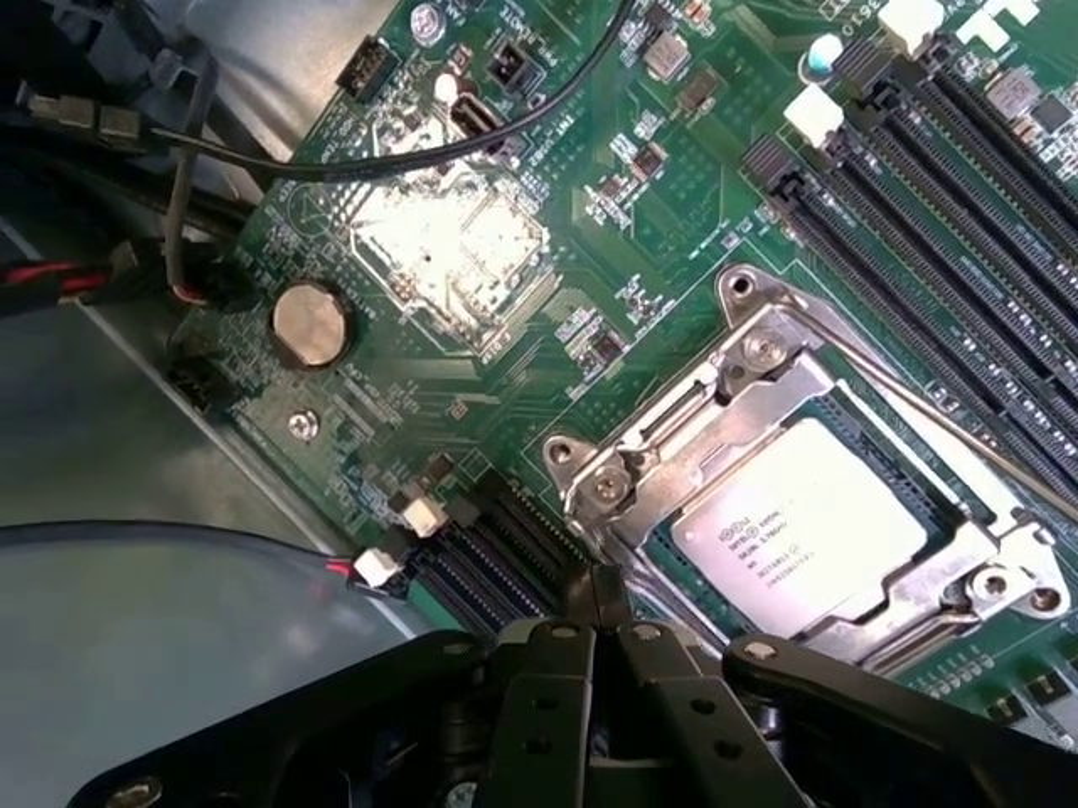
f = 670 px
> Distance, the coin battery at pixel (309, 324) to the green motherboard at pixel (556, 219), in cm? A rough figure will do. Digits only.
7
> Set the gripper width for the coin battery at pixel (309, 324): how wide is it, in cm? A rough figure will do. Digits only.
2
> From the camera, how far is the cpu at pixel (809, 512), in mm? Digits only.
143
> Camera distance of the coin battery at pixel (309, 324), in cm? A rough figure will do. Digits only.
16
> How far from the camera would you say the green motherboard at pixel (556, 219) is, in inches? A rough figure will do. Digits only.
6
